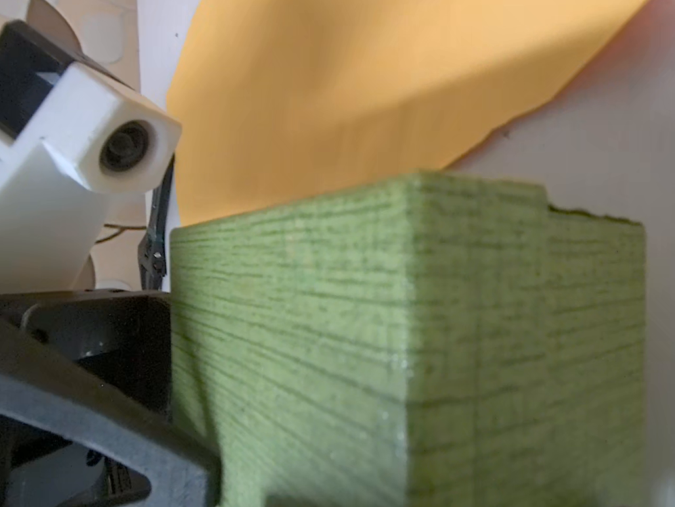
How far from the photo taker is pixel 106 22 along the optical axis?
2.377 ft

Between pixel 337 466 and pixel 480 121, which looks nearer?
pixel 337 466

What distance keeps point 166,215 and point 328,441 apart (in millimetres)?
553

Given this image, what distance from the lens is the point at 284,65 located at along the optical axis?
0.301 metres

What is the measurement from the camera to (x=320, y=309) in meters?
0.077

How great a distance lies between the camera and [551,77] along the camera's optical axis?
13.2cm

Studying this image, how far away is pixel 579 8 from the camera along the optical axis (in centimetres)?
12.4

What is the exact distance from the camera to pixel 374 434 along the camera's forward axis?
0.062 meters

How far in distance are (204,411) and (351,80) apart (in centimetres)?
16.2

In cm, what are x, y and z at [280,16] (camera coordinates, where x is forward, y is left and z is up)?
(30.4, 3.1, 13.9)

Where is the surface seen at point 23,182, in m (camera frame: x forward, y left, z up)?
(0.177, 0.102, 0.021)

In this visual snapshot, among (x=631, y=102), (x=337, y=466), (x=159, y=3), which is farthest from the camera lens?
(x=159, y=3)

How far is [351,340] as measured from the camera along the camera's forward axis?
0.222 feet

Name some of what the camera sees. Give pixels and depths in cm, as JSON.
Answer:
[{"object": "textured box", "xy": [335, 343], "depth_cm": 7.2}, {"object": "paper", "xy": [403, 35], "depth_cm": 19.5}]

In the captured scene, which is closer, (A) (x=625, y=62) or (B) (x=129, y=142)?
(A) (x=625, y=62)

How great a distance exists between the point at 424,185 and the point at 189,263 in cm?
11.8

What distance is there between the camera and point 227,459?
0.410ft

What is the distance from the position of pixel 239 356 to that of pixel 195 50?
414 mm
